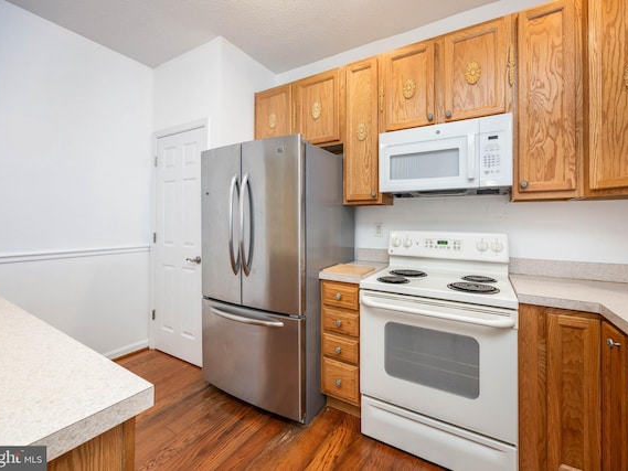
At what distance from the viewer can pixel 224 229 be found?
6.48 feet

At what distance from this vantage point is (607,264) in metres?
1.58

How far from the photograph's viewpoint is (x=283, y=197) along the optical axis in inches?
68.8

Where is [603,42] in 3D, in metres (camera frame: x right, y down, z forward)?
(1.35, -0.90, 1.28)

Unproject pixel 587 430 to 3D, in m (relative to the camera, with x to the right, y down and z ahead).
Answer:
(1.18, 0.84, 1.18)

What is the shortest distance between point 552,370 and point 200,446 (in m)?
1.85

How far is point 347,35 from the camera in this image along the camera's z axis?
229cm

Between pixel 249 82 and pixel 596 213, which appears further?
pixel 249 82

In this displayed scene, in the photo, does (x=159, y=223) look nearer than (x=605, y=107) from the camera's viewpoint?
No

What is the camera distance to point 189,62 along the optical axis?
255cm

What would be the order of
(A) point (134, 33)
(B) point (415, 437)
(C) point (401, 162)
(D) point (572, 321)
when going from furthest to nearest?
(A) point (134, 33) → (C) point (401, 162) → (B) point (415, 437) → (D) point (572, 321)

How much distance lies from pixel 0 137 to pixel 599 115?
3615 millimetres

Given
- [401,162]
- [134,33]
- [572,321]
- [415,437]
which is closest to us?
[572,321]

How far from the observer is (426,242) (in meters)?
1.98

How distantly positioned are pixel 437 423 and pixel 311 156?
1660mm

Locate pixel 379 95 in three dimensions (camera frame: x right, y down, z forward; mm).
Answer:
(454, -971, 1943)

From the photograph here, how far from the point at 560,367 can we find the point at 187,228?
8.87 ft

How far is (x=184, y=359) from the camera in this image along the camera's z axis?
2594mm

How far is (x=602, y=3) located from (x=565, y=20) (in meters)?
0.15

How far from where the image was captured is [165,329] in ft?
9.01

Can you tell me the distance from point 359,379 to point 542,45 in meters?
2.14

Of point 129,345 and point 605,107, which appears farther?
point 129,345

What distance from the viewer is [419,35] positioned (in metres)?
2.18
